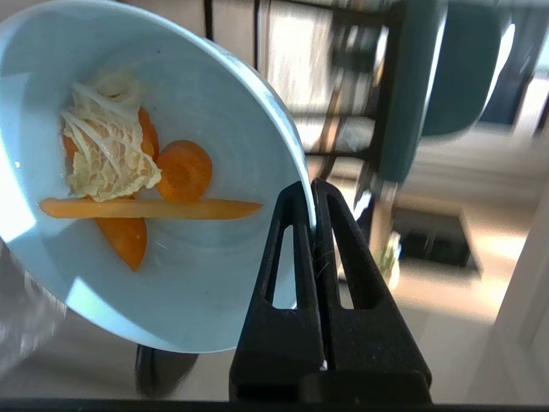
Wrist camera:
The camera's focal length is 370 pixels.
Q1. Say the depth of the point at (x=213, y=375). Use cm. Tell me briefly.
A1. It's roughly 58.7cm from the lens.

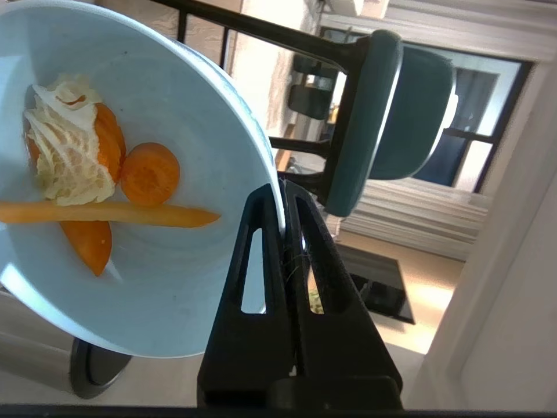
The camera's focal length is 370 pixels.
Q2. Say the depth of the point at (x=75, y=263). Use cm. Tell me briefly.
A2. It's roughly 16.2cm from the lens.

